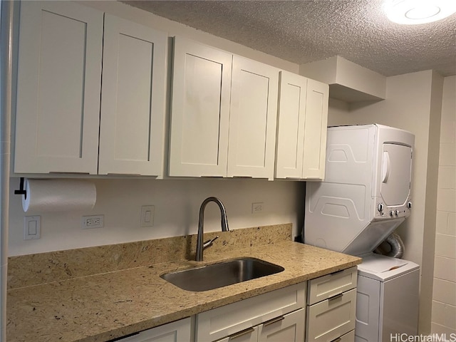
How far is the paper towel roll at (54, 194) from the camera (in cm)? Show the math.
Opposite edges: (22, 196), (96, 196)
Real span: about 32.7 cm
Span in the image = 96 - 22 = 74 px
Focal length: about 320 px
Distance from the camera = focal length * real span / span in the image = 320 * 32.7 / 74 = 141.4 cm
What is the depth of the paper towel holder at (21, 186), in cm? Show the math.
Opposite edges: (24, 178), (24, 197)
Real span: about 8.3 cm
Span in the image = 197 - 178 = 19 px
Distance from the camera = focal length * real span / span in the image = 320 * 8.3 / 19 = 139.8 cm
